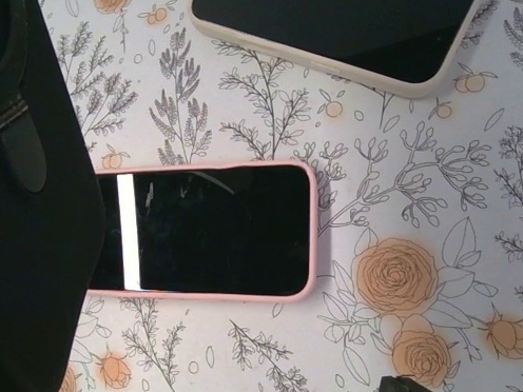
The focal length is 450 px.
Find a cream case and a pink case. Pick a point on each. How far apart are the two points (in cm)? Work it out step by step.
Cream case: pixel (343, 33), depth ~ 24.2 cm
Pink case: pixel (216, 231), depth ~ 24.6 cm
Gap across the image ~ 12.6 cm
Depth gap = 24.6 - 24.2 = 0.4 cm
Straight-line distance = sqrt(gap across the image**2 + depth gap**2) = sqrt(12.6**2 + 0.4**2) = 12.6 cm
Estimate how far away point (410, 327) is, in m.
0.22
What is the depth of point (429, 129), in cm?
23.2
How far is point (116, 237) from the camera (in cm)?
26.3
